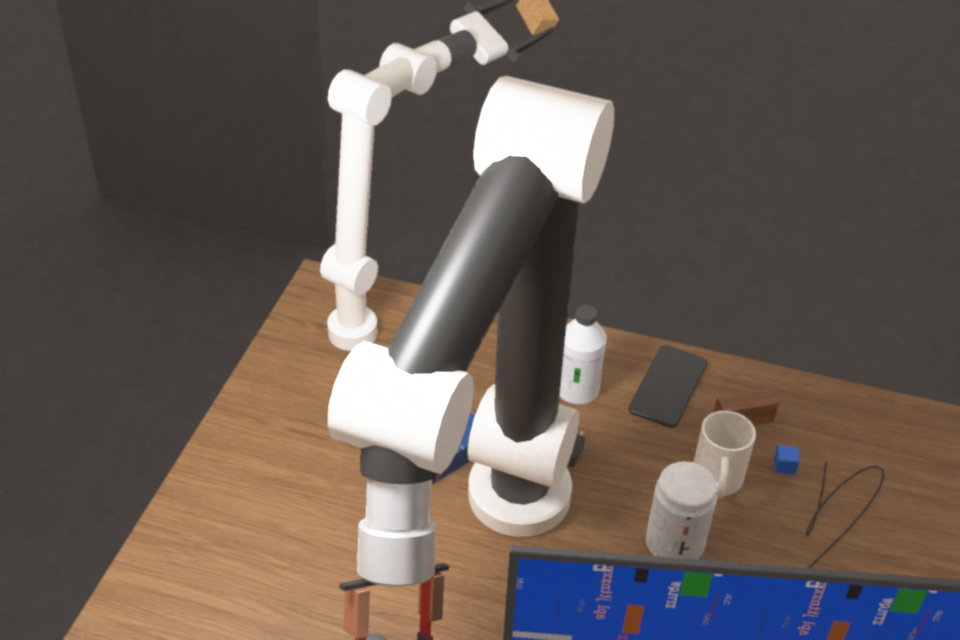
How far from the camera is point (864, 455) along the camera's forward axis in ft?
5.874

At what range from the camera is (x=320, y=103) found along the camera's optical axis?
292.2 centimetres

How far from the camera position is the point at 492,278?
125.3 centimetres

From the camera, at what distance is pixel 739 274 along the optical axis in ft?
10.451

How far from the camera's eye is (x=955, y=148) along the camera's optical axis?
11.895 ft

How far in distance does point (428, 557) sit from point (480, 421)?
33.8 cm

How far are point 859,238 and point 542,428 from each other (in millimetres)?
2009

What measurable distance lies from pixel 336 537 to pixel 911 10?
333.5 centimetres

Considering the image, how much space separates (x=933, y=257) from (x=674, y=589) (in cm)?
240.3

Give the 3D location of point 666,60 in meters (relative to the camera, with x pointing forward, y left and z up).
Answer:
(3.937, -0.593, 0.826)

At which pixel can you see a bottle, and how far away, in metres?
(583, 357), 1.781 metres

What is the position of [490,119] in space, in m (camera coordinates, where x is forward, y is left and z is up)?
(1.257, -0.011, 0.204)

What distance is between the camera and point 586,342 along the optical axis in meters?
1.771

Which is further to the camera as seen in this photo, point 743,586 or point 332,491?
point 332,491

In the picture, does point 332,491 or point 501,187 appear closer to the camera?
point 501,187

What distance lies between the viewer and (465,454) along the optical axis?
173.8 centimetres

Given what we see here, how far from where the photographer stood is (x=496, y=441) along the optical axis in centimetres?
158.5

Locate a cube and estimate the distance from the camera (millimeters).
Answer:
(786,459), 1743 millimeters
